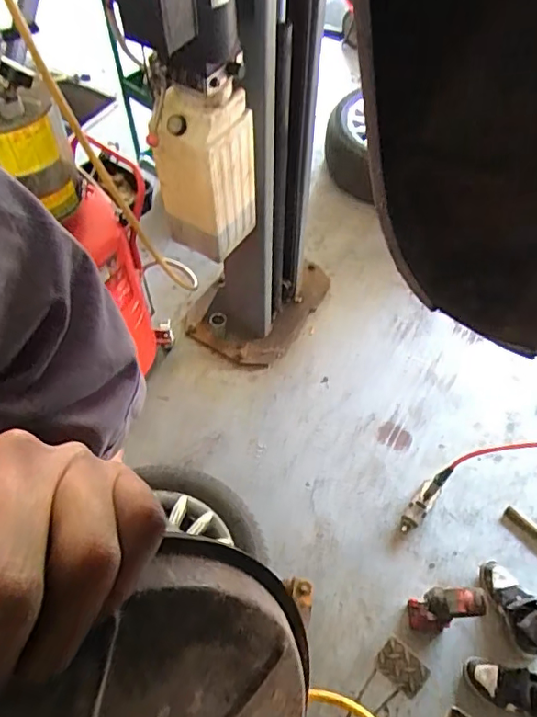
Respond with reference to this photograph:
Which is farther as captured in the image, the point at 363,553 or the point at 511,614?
the point at 363,553

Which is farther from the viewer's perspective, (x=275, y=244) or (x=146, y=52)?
(x=275, y=244)

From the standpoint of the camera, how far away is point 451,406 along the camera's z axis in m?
2.002

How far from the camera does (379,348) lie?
7.053 ft

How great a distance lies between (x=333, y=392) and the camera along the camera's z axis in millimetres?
2050

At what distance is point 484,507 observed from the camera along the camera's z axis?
5.975 feet

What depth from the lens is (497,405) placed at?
1989 mm

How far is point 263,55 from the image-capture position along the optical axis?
148.6 cm

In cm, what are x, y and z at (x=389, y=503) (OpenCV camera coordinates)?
(40.7, 48.6, 180.2)

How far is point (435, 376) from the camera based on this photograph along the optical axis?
207.4 cm

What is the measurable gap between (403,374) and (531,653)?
993mm

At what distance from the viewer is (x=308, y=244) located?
2.380 m

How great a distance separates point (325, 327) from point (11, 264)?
6.539ft

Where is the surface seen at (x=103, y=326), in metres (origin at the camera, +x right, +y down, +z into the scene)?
(-0.088, -0.016, 0.294)

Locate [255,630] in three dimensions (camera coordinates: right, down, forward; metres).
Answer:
(-0.006, 0.120, 0.237)

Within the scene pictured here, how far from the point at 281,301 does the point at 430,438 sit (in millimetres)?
785

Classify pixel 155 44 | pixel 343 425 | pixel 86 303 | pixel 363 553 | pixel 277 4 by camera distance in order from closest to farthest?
pixel 86 303 < pixel 155 44 < pixel 277 4 < pixel 363 553 < pixel 343 425

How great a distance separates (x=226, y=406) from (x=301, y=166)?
92.0cm

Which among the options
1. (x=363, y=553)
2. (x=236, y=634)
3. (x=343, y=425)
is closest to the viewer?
(x=236, y=634)

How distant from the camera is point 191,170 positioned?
1.269 meters

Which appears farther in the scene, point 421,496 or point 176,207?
point 421,496

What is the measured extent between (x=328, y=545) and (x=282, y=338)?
2.652 feet

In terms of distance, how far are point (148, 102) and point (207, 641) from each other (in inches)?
89.15
